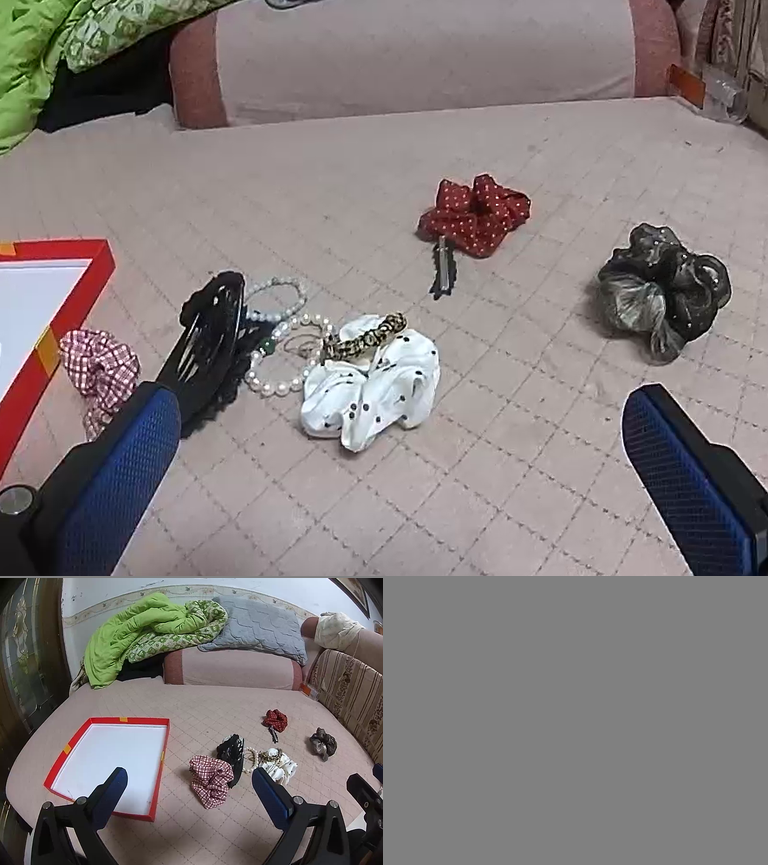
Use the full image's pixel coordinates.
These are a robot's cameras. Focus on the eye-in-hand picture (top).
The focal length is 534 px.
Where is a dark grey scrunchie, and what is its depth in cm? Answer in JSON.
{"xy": [664, 290], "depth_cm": 33.3}
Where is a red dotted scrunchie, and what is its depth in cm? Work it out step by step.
Location: (477, 214)
Endpoints: (435, 196), (508, 234)
Size in the image = sqrt((508 - 435)**2 + (234 - 196)**2) = 82 px
Real size ~ 7.3 cm
Distance from the camera = focal length * real size / size in the image = 534 * 7.3 / 82 = 47.5 cm
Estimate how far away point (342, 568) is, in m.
0.224
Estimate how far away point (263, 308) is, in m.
0.402
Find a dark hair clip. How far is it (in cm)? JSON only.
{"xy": [443, 278], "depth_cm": 41.6}
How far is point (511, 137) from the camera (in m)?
0.639
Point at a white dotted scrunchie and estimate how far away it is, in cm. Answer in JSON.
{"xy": [374, 398], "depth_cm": 26.8}
